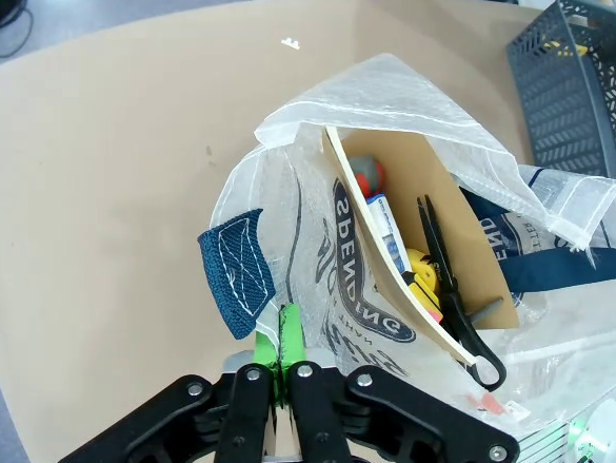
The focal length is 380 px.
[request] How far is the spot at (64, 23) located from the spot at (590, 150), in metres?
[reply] Around 1.702 metres.
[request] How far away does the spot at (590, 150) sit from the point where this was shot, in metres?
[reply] Approximately 0.323 metres.
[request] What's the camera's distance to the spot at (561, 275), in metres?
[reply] Looks like 0.248 metres.
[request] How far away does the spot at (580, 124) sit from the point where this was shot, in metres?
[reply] It's 0.328 metres away.
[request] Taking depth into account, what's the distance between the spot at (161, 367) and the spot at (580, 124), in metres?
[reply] That's roughly 0.513 metres.
